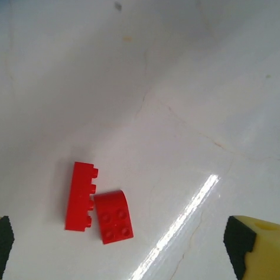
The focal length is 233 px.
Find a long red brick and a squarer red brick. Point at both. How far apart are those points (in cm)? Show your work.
Long red brick: at (80, 196), depth ≈ 21.9 cm
Squarer red brick: at (113, 217), depth ≈ 23.0 cm
Difference in the image plane ≈ 3.8 cm
Depth difference = 23.0 − 21.9 = 1.1 cm
Distance = √(difference in the image plane² + depth difference²) = √(3.8² + 1.1²) = 4.0 cm
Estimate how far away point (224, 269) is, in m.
0.257
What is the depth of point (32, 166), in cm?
24.7
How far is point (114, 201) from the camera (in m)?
0.237
